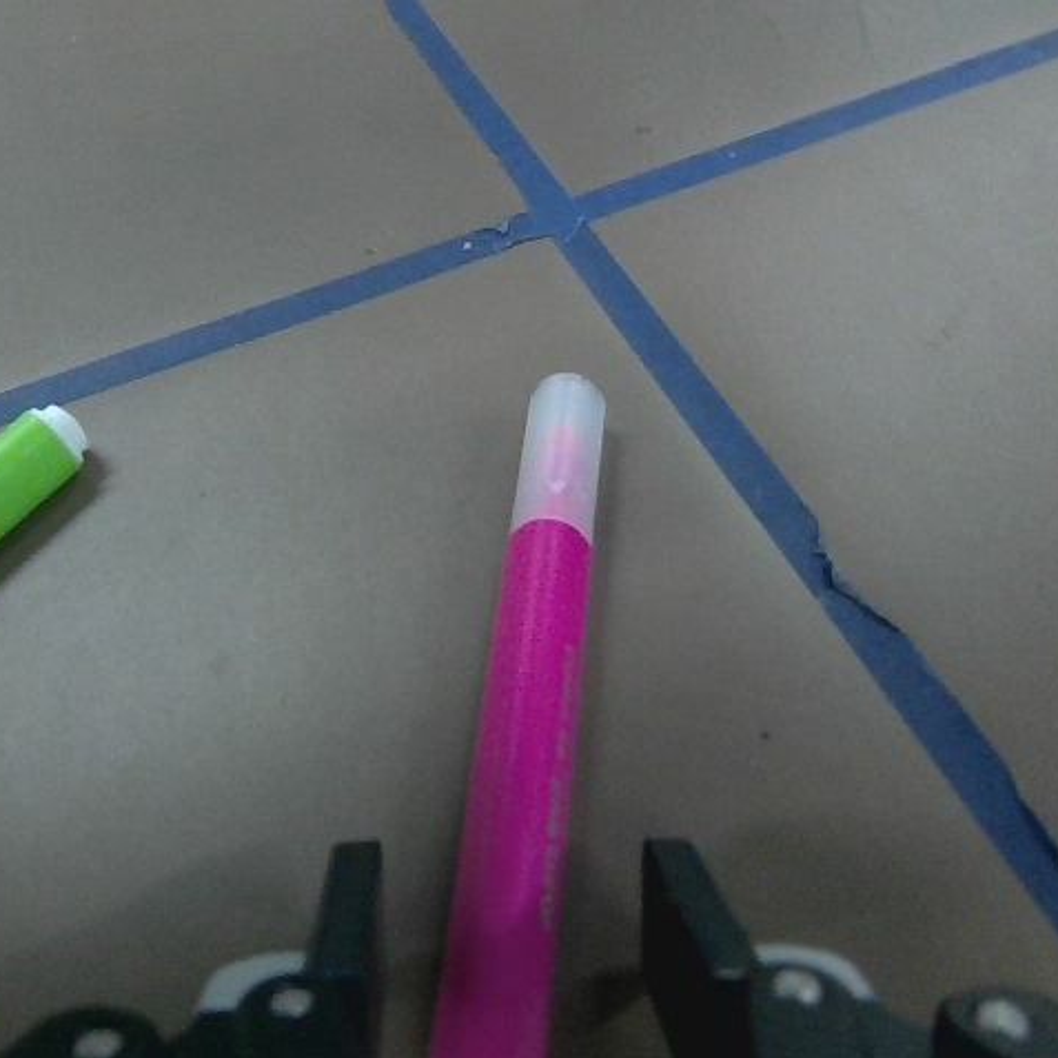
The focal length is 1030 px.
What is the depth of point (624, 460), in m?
0.208
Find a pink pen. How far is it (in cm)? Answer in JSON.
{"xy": [497, 977], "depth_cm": 14.4}
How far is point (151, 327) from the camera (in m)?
0.244
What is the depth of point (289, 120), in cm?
28.5
